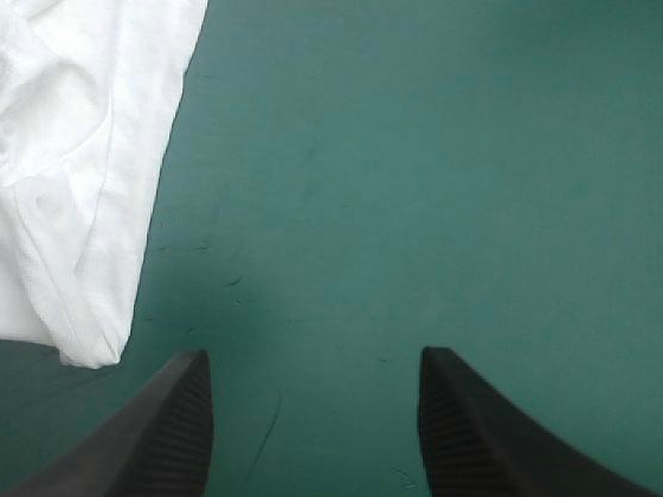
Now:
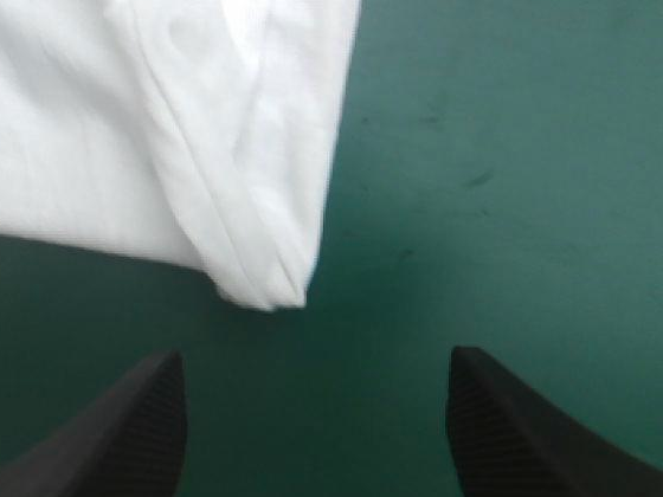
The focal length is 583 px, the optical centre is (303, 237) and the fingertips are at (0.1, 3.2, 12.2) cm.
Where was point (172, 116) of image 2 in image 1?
[35, 248]
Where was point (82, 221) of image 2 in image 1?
out of view
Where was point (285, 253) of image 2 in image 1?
[107, 331]
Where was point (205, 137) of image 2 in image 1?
[56, 260]
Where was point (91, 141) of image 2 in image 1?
out of view
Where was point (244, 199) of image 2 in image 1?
[80, 296]
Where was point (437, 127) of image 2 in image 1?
[207, 252]
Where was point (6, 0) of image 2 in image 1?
out of view
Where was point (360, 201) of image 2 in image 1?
[159, 298]
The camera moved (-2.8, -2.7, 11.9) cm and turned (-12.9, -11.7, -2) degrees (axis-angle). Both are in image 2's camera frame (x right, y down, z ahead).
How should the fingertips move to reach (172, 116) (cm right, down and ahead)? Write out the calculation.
In image 1: (35, 248)
Lens distortion: small
With the camera's turn undone = (35, 248) rotated by (12.9, 11.7, 2) degrees = (167, 111)
Shift in x = 167 - 172 = -5 px, too small to triangulate
Estimated depth ~ 16.5 cm
Right of the camera = (x - centre x) * depth / focal length = (172 - 303) * 16.5 / 583 = -3.7 cm
Down from the camera = (y - centre y) * depth / focal length = (116 - 237) * 16.5 / 583 = -3.4 cm
Offset = (right, down, depth) - fingertips = (-3.7, -3.4, 16.5) - (0.1, 3.2, 12.2) = (-3.8, -6.6, 4.3) cm
Between the fingers? no
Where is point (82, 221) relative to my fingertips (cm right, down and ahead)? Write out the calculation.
In image 1: out of view, so can't triangulate
Estimated depth ~ 17.4 cm
Right of the camera = (x - centre x) * depth / focal length = (82 - 303) * 17.4 / 583 = -6.6 cm
Down from the camera = (y - centre y) * depth / focal length = (221 - 237) * 17.4 / 583 = -0.5 cm
Offset = (right, down, depth) - fingertips = (-6.6, -0.5, 17.4) - (0.1, 3.2, 12.2) = (-6.7, -3.7, 5.2) cm
Between the fingers? no
